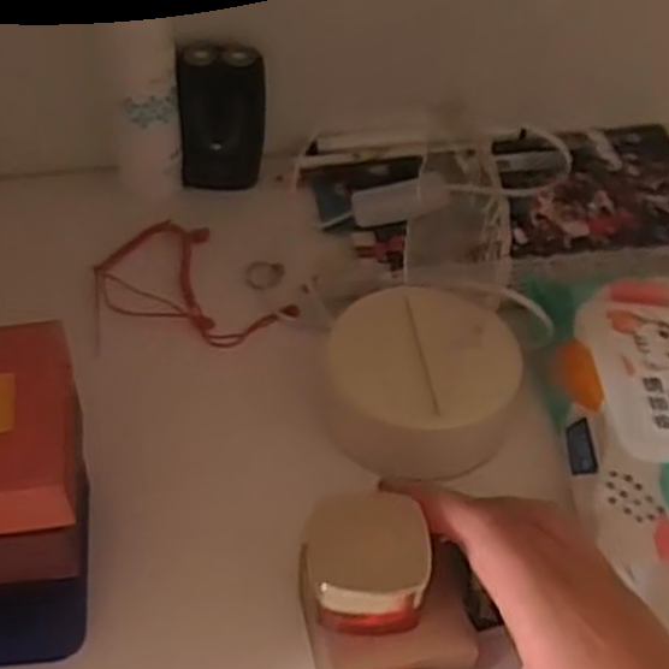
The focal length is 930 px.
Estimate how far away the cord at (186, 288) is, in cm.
54.9
